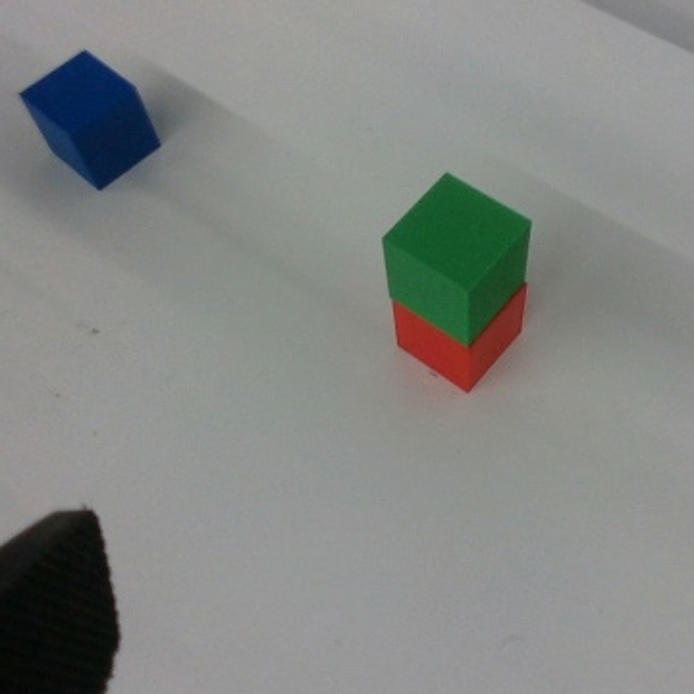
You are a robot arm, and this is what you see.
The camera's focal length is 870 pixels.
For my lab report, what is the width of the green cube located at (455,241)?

about 66 millimeters

